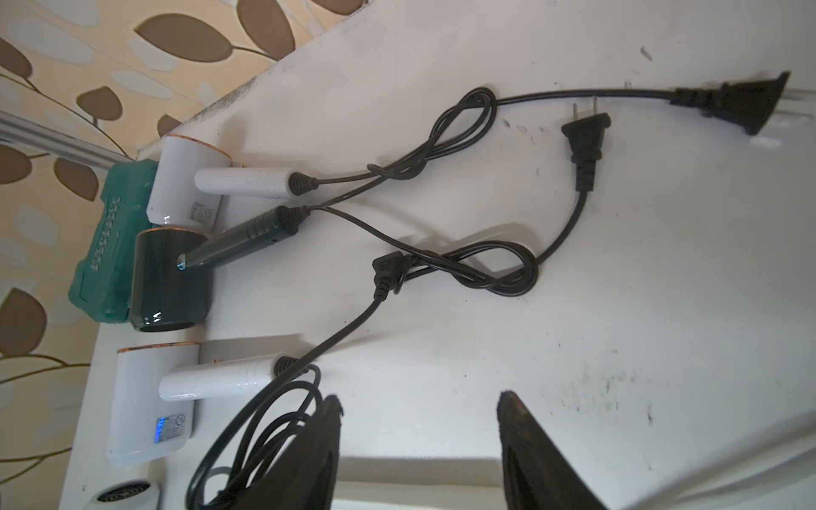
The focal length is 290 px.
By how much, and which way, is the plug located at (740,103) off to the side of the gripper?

Right by 17.8 centimetres

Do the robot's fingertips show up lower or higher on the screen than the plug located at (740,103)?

Lower

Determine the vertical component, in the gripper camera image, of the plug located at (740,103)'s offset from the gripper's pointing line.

Up by 8.5 centimetres

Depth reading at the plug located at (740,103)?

15.7 centimetres

